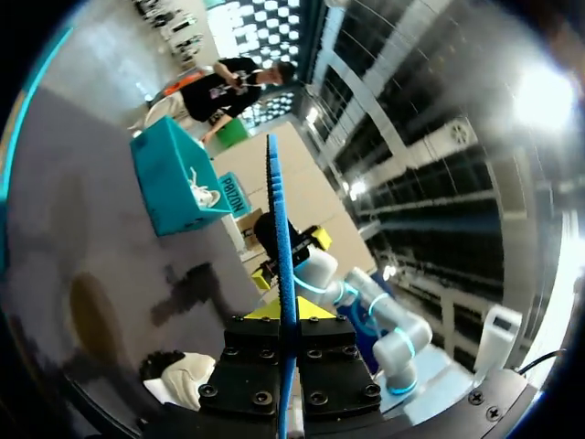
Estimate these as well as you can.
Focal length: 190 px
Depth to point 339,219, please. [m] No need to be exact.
Its depth is about 2.4 metres.
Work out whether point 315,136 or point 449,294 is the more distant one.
My answer is point 315,136.
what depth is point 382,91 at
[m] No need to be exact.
Estimated at 4.4 metres.
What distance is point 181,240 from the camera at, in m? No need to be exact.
Roughly 0.5 metres from the viewpoint.
